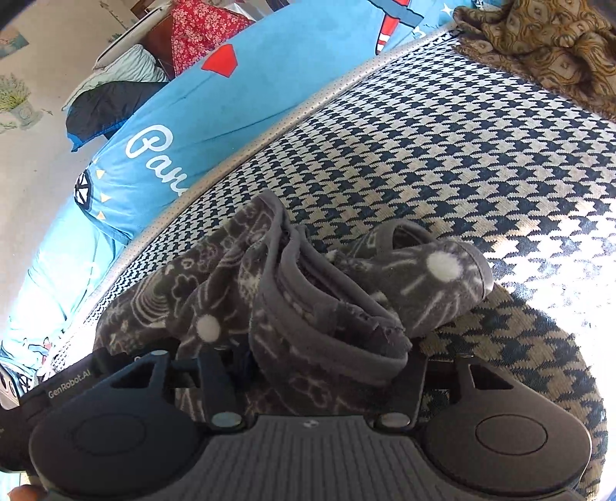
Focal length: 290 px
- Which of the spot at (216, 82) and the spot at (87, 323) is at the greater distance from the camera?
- the spot at (87, 323)
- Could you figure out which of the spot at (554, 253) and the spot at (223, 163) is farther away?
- the spot at (223, 163)
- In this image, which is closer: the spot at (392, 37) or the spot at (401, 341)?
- the spot at (401, 341)
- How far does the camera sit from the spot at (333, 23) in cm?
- approx. 33.4 cm
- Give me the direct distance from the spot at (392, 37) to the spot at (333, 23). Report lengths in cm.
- approx. 10.2 cm
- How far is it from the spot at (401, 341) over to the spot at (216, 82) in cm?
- approx. 44.1 cm
